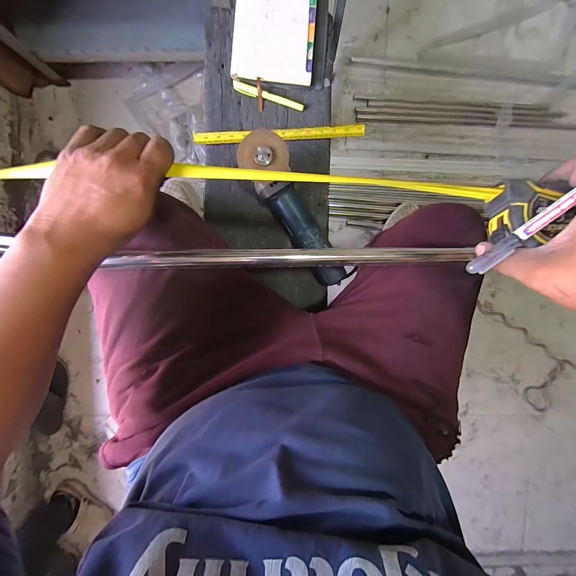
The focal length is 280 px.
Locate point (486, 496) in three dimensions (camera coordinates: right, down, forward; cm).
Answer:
(73.2, 76.7, 103.8)

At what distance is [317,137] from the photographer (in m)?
0.555

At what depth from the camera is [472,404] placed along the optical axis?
102.3 centimetres

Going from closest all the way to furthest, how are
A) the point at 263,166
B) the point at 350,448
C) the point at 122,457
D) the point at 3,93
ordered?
the point at 350,448, the point at 122,457, the point at 263,166, the point at 3,93

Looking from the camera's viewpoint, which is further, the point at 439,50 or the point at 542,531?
the point at 542,531

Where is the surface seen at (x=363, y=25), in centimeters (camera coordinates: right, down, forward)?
(24.6, -85.6, 92.1)

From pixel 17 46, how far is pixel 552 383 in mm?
1908

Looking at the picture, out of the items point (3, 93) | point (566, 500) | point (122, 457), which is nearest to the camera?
point (122, 457)

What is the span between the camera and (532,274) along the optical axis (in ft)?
0.790

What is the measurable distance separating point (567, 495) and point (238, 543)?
1361 millimetres

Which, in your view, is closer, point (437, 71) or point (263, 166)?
point (263, 166)

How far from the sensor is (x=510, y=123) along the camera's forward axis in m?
0.931

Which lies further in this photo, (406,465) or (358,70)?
(358,70)

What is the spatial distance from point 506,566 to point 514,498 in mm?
271

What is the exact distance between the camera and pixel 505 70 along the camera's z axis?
923 millimetres

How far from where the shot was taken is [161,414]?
1.157ft

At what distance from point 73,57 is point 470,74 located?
1.188 meters

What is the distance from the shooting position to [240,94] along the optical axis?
0.544m

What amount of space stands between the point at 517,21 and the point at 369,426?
4.496ft

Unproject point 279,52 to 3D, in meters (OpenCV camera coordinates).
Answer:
(-0.015, -0.435, 0.521)

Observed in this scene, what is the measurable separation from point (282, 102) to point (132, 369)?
53.5cm

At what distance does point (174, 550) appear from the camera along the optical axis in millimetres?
201

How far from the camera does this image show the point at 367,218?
3.106ft
